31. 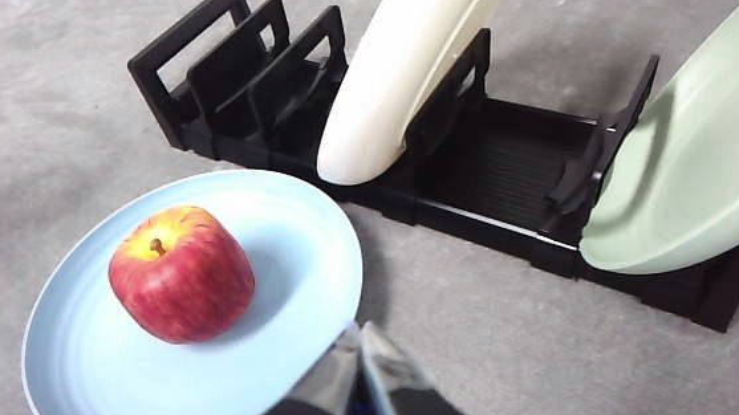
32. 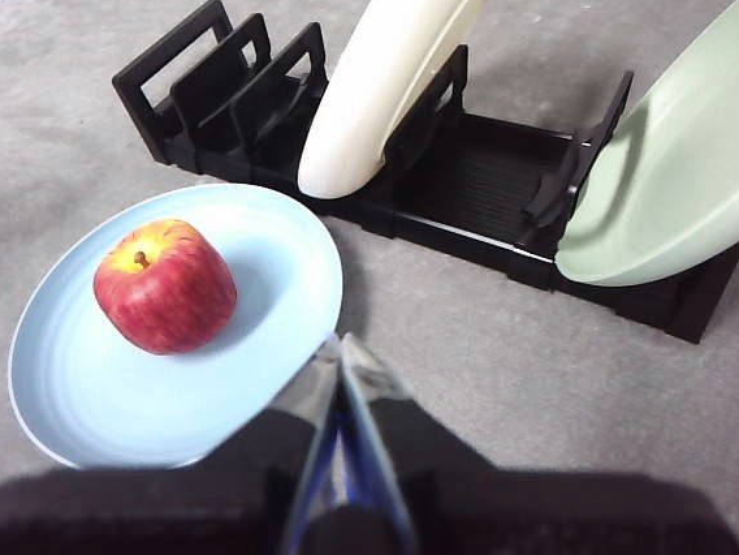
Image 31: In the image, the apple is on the left.
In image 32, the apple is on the left.
